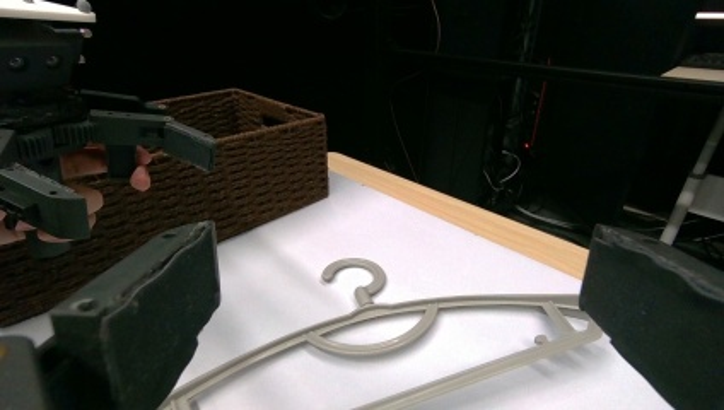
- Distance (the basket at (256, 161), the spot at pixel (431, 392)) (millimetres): 316
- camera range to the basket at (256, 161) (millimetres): 448
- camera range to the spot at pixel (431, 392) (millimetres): 259
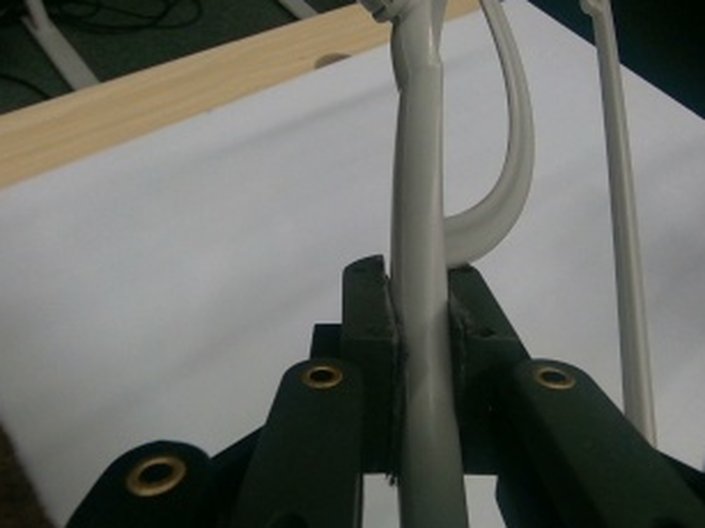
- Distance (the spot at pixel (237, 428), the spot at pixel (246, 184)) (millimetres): 173
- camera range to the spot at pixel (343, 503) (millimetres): 51
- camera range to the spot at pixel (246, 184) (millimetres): 361
